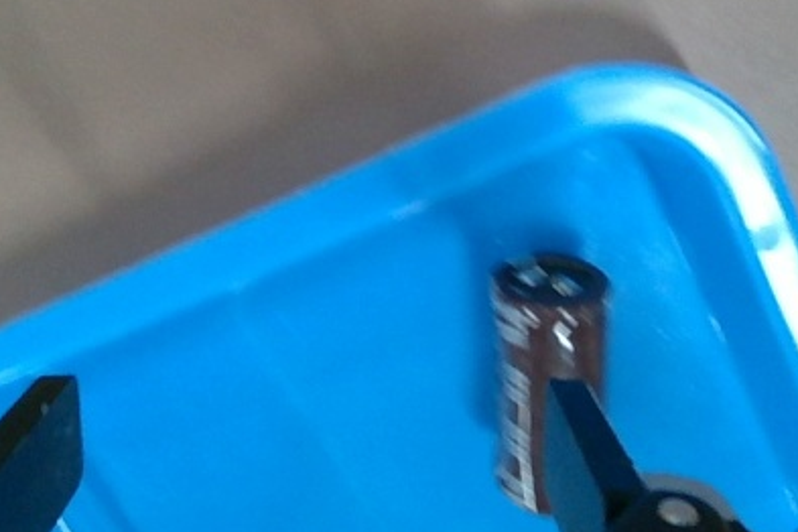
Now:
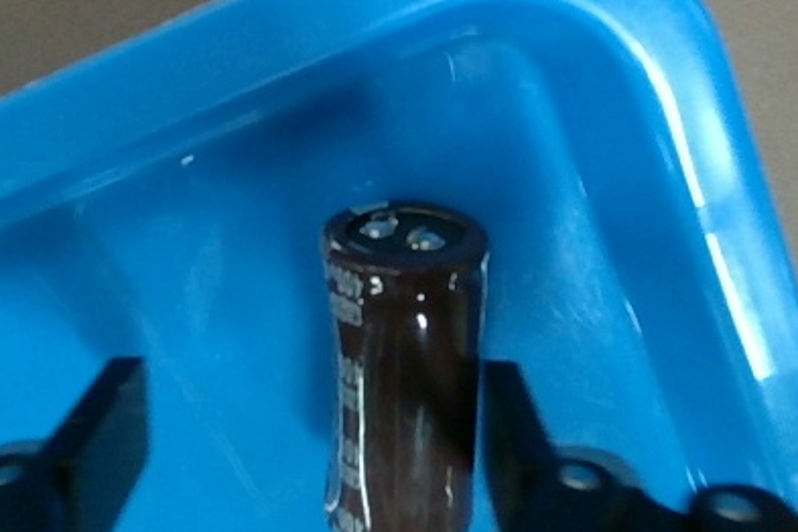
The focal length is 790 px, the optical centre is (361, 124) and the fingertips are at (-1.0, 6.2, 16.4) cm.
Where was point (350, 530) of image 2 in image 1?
[515, 490]
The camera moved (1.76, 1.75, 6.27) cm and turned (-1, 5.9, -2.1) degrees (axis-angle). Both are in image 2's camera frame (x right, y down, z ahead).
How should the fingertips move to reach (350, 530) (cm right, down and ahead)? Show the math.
Same point in image 1: (515, 490)
Lens distortion: small
Corrected for the turn = (515, 490) rotated by (1, -5.9, 2.1) degrees = (418, 472)
Disparity in x = 418 - 350 = 68 px
Pixels from centre = 418 - 361 = 57 px
Depth = (focal length * move right - pixels from centre * move ahead) / disparity = (790 * 1.76 - 57 * 6.27) / 68 = (1390.4 - 357.39) / 68 = 1033.01 / 68 = 15.2 cm
Right of the camera = (x - centre x) * depth / focal length = (350 - 361) * 15.2 / 790 = -0.2 cm
Down from the camera = (y - centre y) * depth / focal length = (530 - 124) * 15.2 / 790 = 7.8 cm
From the fingertips = (right, down, depth) - fingertips = (-0.2, 7.8, 15.2) - (-1.0, 6.2, 16.4) = (0.8, 1.6, -1.2) cm
Between the fingers? maybe
